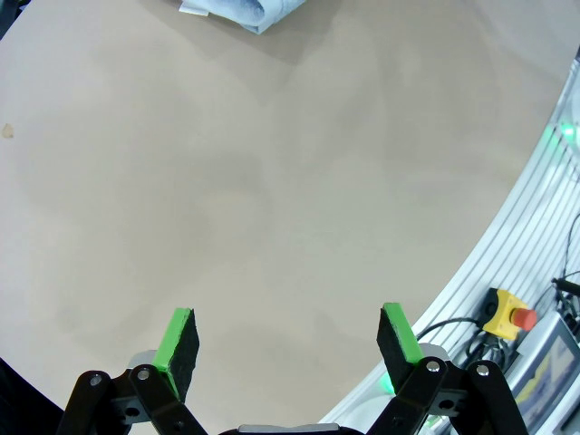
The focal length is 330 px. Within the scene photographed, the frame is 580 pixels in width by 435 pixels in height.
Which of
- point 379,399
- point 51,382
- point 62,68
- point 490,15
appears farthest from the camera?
point 379,399

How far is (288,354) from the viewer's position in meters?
0.336

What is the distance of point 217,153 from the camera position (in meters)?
0.294

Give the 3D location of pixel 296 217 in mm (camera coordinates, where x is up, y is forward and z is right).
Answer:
(5, 315, 7)

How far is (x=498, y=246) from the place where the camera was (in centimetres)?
52.2

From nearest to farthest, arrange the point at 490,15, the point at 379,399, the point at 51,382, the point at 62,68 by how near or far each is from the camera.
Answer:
the point at 62,68 → the point at 51,382 → the point at 490,15 → the point at 379,399

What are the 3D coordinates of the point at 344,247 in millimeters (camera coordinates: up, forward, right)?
(-25, 328, 55)

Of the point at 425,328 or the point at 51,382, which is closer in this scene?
the point at 51,382

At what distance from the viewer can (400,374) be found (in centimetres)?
10.6

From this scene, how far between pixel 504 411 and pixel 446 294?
0.495 meters

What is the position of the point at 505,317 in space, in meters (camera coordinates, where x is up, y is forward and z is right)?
(-0.167, 0.478, 0.380)

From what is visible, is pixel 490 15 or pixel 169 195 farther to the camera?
pixel 490 15

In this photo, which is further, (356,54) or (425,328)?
(425,328)

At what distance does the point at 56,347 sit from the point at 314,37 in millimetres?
438

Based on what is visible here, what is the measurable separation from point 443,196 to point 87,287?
0.394 m

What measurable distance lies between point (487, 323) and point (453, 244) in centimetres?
27.1

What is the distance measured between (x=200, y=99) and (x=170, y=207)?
0.343 feet

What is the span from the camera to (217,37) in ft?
0.906

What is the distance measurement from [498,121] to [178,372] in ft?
1.377

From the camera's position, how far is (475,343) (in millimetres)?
537

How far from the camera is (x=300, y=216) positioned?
316mm

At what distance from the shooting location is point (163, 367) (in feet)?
0.312

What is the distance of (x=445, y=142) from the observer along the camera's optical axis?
330mm
